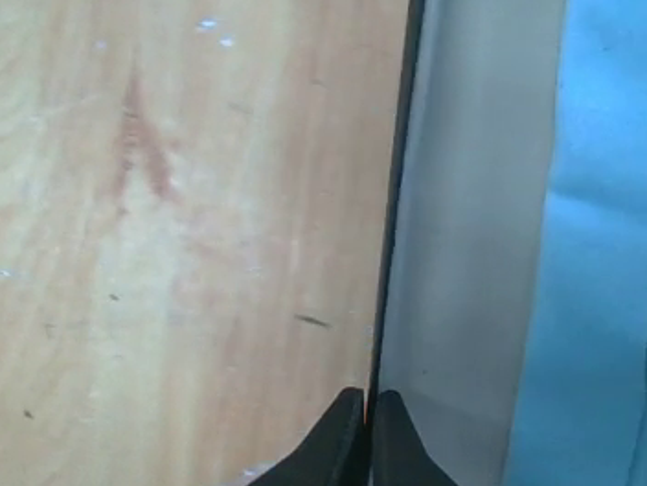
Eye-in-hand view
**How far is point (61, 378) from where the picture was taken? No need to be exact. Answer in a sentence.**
From the look of it, point (61, 378) is 17 cm from the camera.

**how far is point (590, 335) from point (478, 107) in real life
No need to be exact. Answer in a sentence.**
Measured point to point, point (478, 107) and point (590, 335) are 5 cm apart.

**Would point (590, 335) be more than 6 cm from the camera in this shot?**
Yes

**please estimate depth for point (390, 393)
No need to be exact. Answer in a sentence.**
From the viewpoint of this photo, point (390, 393) is 15 cm away.

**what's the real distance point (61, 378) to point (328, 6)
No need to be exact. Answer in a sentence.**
distance from point (61, 378) to point (328, 6) is roughly 9 cm

